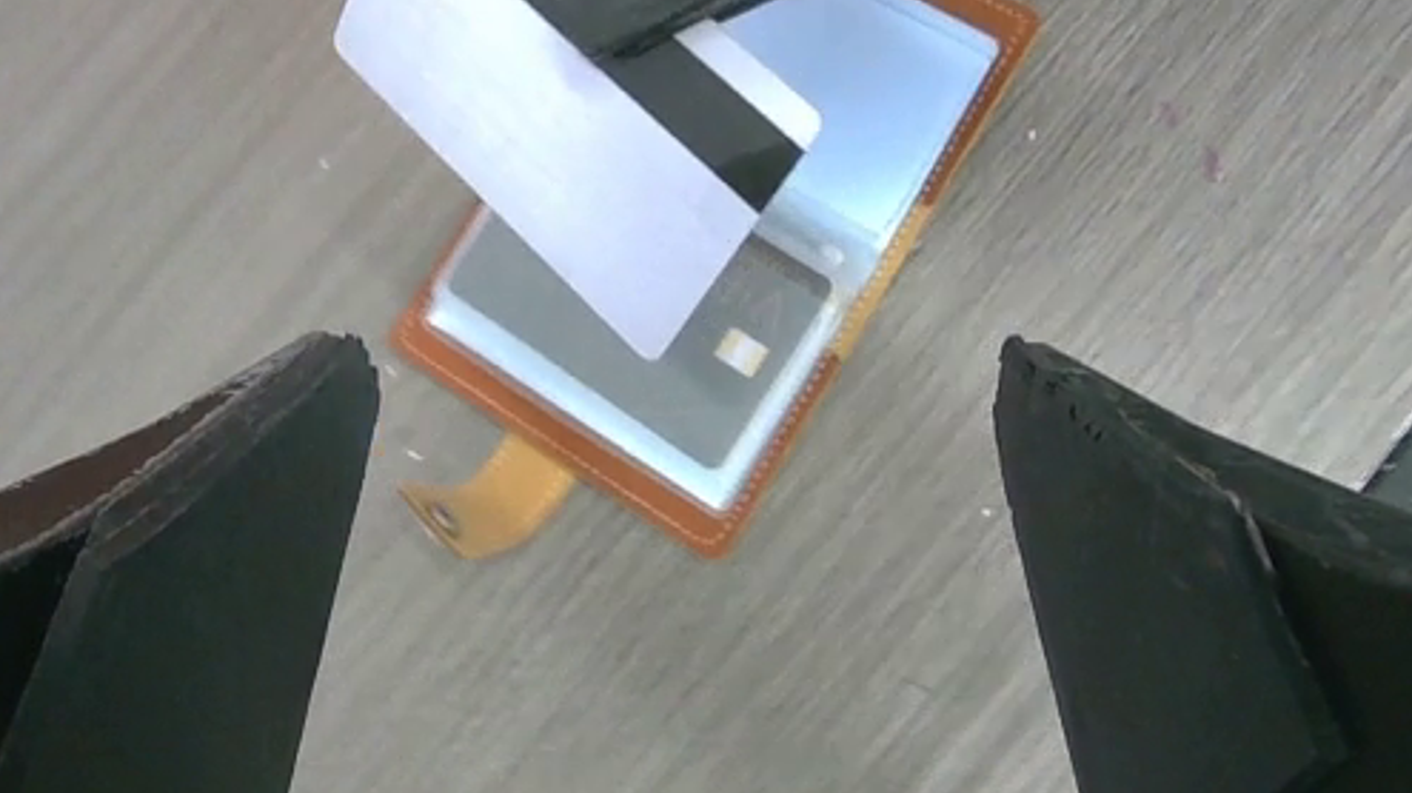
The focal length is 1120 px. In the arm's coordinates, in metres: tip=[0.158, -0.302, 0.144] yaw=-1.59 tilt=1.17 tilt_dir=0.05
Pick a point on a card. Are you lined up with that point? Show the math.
Card: at (637, 169)
Where the gripper would land if lowered straight down: (768, 454)
Gap right in the image ≈ -0.010 m
Gap up in the image ≈ 0.033 m
Image right, in the arm's axes = (cos(yaw), sin(yaw)) = (cos(-1.59), sin(-1.59)) = (-0.019, -1.000)
Image up, in the arm's axes = (-sin(yaw), cos(yaw)) = (1.000, -0.019)
Move = gap right × image right + gap up × image up = -0.010 × (-0.019, -1.000) + 0.033 × (1.000, -0.019) = (0.033, 0.009) m
New position = tip + move = (0.158, -0.302) + (0.033, 0.009) = (0.191, -0.293) m
Length of the move = √(0.033² + 0.009²) = 0.034 m
Lined up (within 0.02 m)? 0.034 ≥ 0.02, so no
